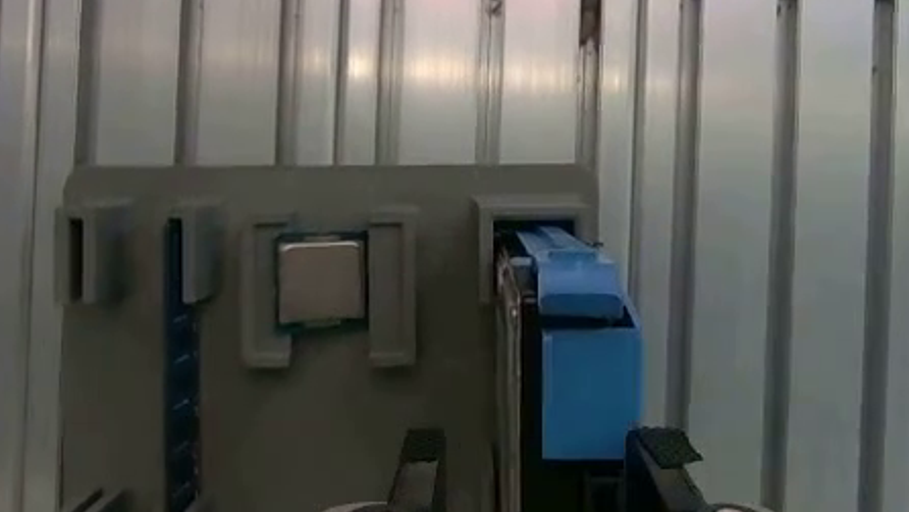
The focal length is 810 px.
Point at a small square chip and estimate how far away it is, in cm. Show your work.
Position in the image: (318, 278)
Endpoints: (322, 237), (322, 325)
Size in the image = 325 - 237 = 88 px
Real size ~ 3.3 cm
Depth = focal length * real size / size in the image = 810 * 3.3 / 88 = 30.4 cm
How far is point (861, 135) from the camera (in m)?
0.326
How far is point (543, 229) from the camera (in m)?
0.270
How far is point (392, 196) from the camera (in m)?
0.311
